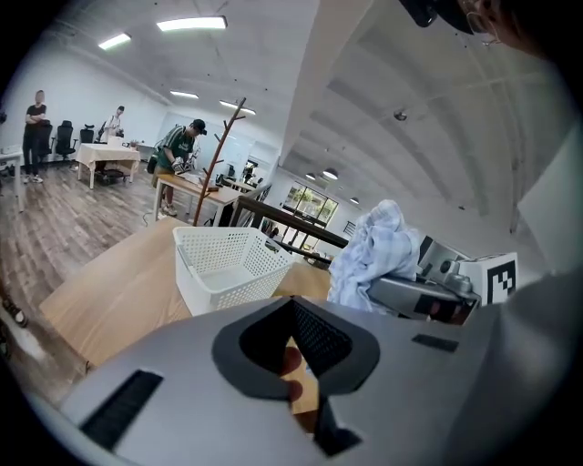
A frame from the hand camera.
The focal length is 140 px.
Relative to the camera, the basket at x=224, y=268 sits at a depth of 0.56 m.
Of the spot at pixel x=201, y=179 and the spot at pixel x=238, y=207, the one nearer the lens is the spot at pixel x=238, y=207.
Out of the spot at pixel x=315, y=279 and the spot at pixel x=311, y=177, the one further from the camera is the spot at pixel x=311, y=177.
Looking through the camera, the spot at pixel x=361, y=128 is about 2.92 m away.
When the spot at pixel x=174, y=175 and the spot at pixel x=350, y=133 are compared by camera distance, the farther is the spot at pixel x=350, y=133.
